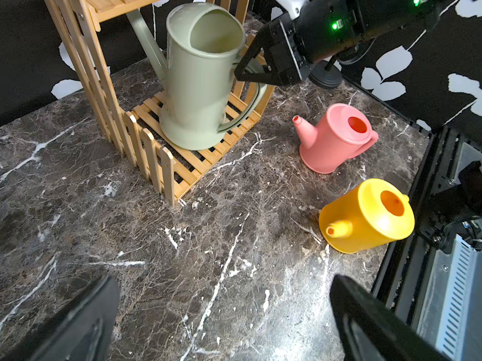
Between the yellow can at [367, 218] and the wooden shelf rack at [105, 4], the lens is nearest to the wooden shelf rack.
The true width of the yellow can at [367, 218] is 100 mm.
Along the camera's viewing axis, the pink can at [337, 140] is 423 mm out.
